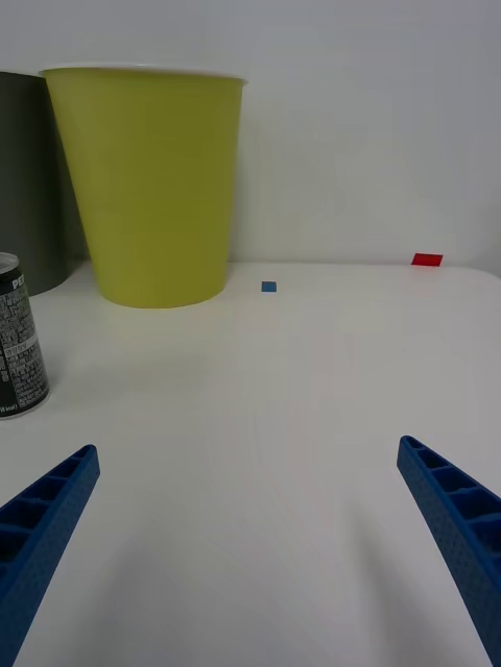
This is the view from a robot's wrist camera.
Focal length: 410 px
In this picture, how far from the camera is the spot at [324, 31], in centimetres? 47.2
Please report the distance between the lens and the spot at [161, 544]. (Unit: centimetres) 20.1
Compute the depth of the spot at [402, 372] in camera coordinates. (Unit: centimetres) 35.2
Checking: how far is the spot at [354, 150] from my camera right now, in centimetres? 54.2
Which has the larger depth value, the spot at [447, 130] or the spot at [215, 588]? spot at [447, 130]
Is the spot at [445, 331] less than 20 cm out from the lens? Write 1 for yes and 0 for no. 0
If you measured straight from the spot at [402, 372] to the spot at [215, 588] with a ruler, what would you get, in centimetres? 24.0
